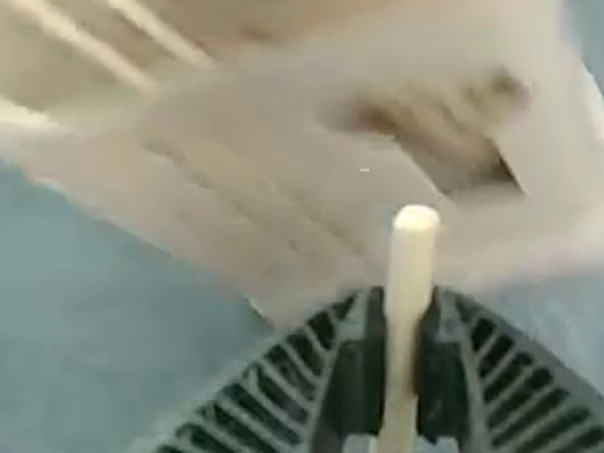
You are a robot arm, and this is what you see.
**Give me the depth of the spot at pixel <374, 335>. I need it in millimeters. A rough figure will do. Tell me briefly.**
Close to 125 mm.

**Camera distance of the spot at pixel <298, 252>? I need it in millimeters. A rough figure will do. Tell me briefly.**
It's roughly 298 mm from the lens.

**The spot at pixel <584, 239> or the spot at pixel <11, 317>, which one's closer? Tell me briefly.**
The nearer one is the spot at pixel <584, 239>.

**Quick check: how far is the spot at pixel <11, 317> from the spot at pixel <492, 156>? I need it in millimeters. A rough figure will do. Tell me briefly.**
They're about 223 mm apart.

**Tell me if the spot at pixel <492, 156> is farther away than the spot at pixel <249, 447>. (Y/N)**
Y

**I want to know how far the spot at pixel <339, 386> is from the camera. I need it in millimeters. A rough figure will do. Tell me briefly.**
I'd say 118 mm.

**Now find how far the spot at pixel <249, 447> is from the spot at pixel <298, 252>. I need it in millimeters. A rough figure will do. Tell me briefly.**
195 mm

